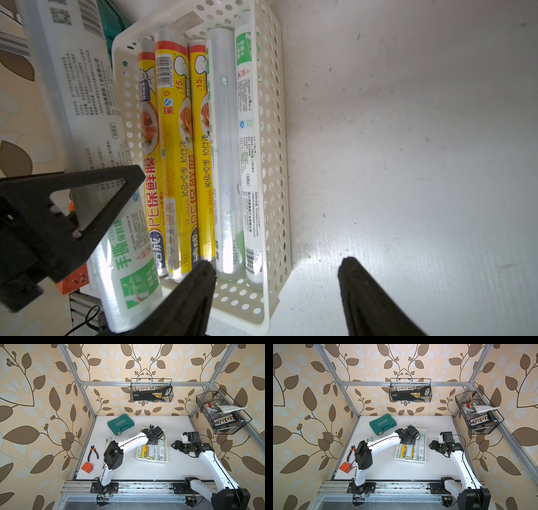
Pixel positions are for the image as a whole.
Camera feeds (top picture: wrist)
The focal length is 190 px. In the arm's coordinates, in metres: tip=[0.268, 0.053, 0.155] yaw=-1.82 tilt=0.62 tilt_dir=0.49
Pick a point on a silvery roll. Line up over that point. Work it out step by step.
Silvery roll: at (127, 255)
Where the gripper would land: (324, 208)
Gap right in the image ≈ -0.150 m
Gap up in the image ≈ -0.028 m
Image right, in the arm's axes = (cos(yaw), sin(yaw)) = (cos(-1.82), sin(-1.82)) = (-0.247, -0.969)
Image up, in the arm's axes = (-sin(yaw), cos(yaw)) = (0.969, -0.247)
Move = gap right × image right + gap up × image up = -0.150 × (-0.247, -0.969) + (-0.028) × (0.969, -0.247) = (0.010, 0.152) m
Target = tip + move = (0.268, 0.053) + (0.010, 0.152) = (0.278, 0.205) m
Distance to move = √(0.010² + 0.152²) = 0.152 m
Lined up before the move (within 0.02 m)? 0.152 ≥ 0.02, so no
